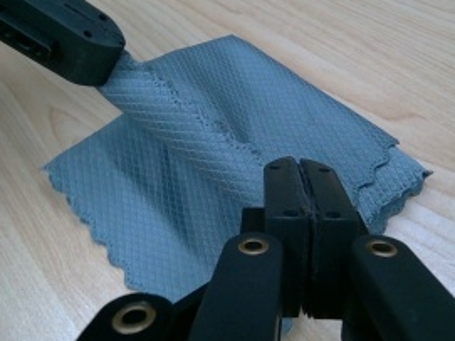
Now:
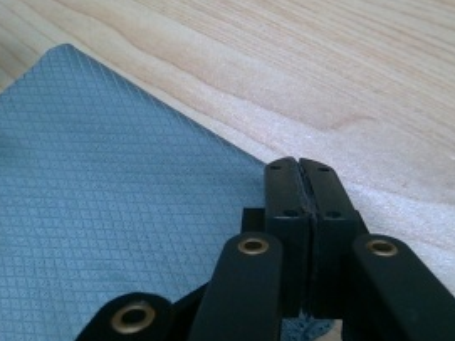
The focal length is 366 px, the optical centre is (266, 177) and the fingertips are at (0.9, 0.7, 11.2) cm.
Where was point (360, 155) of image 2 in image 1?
[411, 138]
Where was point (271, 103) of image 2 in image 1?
[352, 99]
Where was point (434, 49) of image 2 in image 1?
out of view
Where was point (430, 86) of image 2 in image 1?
out of view
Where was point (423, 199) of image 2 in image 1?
[454, 170]
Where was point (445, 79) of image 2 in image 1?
out of view
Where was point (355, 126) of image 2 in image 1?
[410, 120]
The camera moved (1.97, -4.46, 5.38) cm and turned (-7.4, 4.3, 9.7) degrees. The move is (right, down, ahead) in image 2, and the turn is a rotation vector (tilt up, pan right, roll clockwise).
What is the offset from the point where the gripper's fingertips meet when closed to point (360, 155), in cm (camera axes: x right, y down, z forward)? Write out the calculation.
In image 1: (411, 138)
Lens distortion: small
Corrected for the turn = (411, 138) rotated by (7.4, -4.3, -9.7) degrees = (371, 69)
Parallax in y = 69 - 155 = -86 px
Pixels from centre = 69 - 177 = -108 px
Depth = (focal length · move down - pixels from centre · move ahead) / parallax = (366 · (-4.46) - (-108) · 5.38) / (-86) = (-1632.36 - (-581.04)) / (-86) = -1051.32 / (-86) = 12.2 cm
Right of the camera = (x - centre x) · depth / focal length = (360 - 266) · 12.2 / 366 = 3.1 cm
Down from the camera = (y - centre y) · depth / focal length = (155 - 177) · 12.2 / 366 = -0.7 cm
From the fingertips = (right, down, depth) - fingertips = (3.1, -0.7, 12.2) - (0.9, 0.7, 11.2) = (2.2, -1.4, 1.0) cm
Between the fingers? maybe
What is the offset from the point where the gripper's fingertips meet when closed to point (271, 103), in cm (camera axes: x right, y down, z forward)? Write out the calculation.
In image 1: (352, 99)
Lens distortion: small
Corrected for the turn = (352, 99) rotated by (7.4, -4.3, -9.7) degrees = (308, 38)
Parallax in y = 38 - 103 = -65 px
Pixels from centre = 38 - 177 = -139 px
Depth = (focal length · move down - pixels from centre · move ahead) / parallax = (366 · (-4.46) - (-139) · 5.38) / (-65) = (-1632.36 - (-747.82)) / (-65) = -884.54 / (-65) = 13.6 cm
Right of the camera = (x - centre x) · depth / focal length = (271 - 266) · 13.6 / 366 = 0.2 cm
Down from the camera = (y - centre y) · depth / focal length = (103 - 177) · 13.6 / 366 = -2.7 cm
From the fingertips = (right, down, depth) - fingertips = (0.2, -2.7, 13.6) - (0.9, 0.7, 11.2) = (-0.7, -3.4, 2.4) cm
Between the fingers? no
